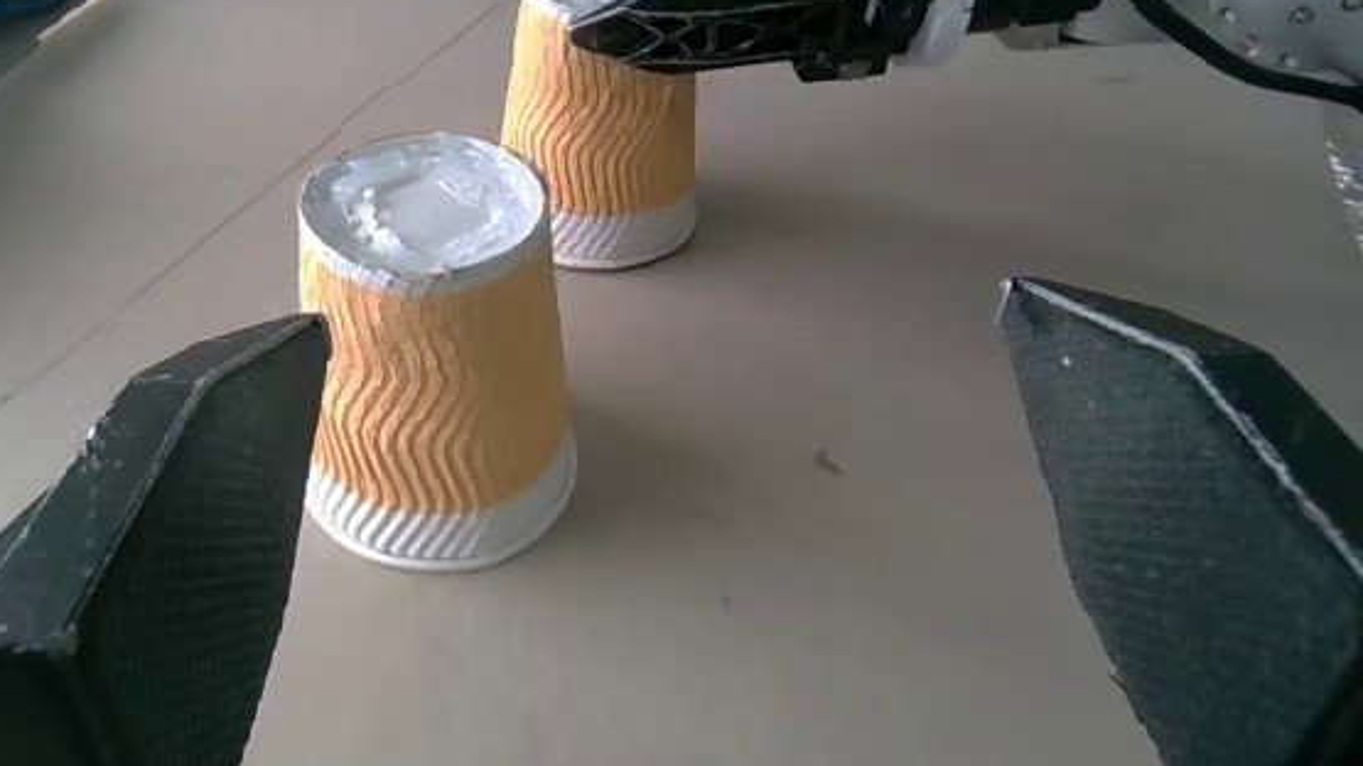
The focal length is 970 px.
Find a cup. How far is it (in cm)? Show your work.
Location: (443, 467)
Opposite edges: (429, 135), (443, 570)
Apparent span = sqrt((443 - 429)^2 + (570 - 135)^2) = 435 px
Real span ≈ 10.2 cm
Distance from the camera = focal length * real span / apparent span = 970 * 10.2 / 435 = 22.7 cm
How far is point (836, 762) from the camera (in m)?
0.200
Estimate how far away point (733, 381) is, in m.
0.283
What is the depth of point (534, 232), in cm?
20.0
